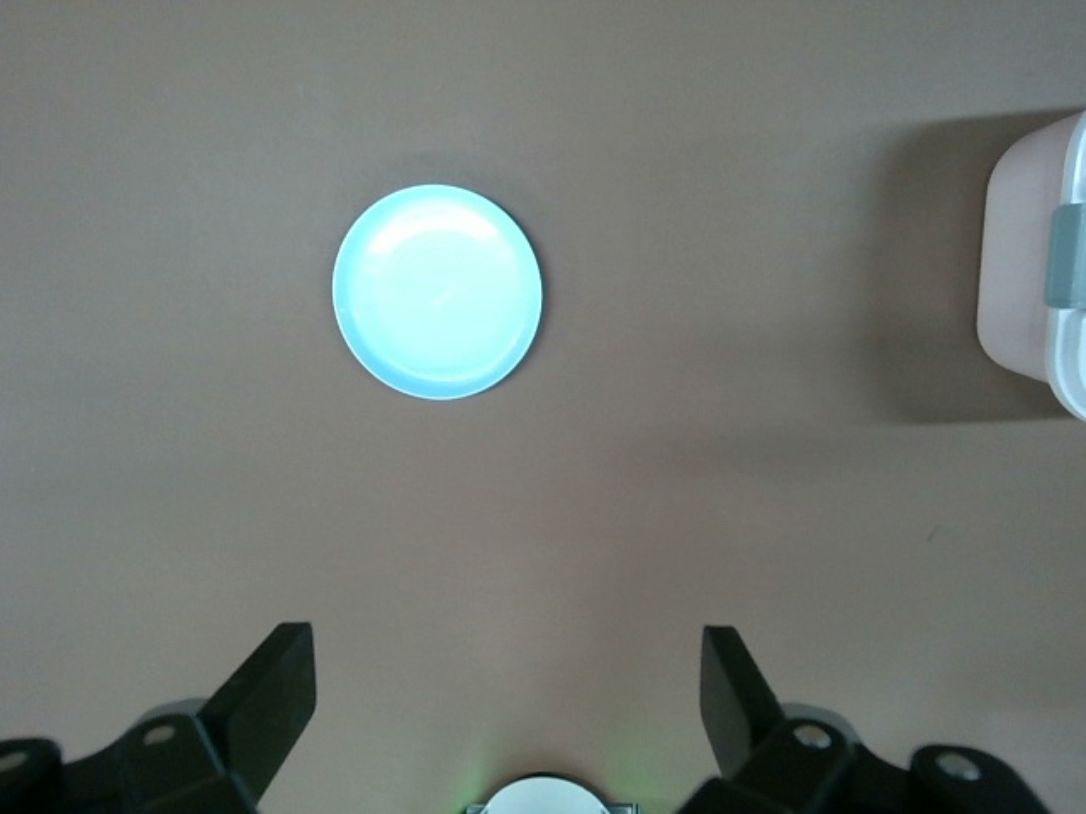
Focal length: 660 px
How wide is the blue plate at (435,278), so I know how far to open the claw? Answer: Just about 0.182 metres.
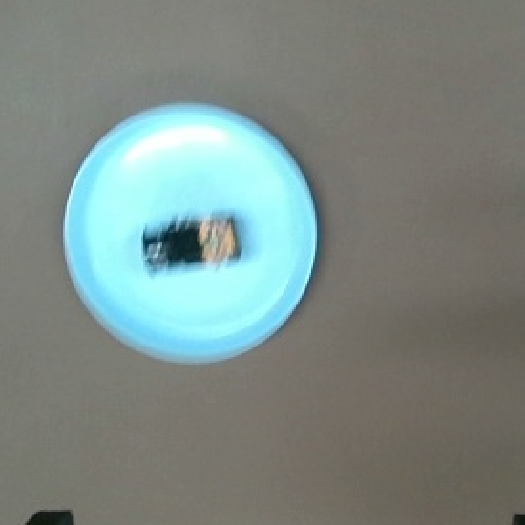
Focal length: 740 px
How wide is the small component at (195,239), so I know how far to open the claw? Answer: Just about 0.034 metres.
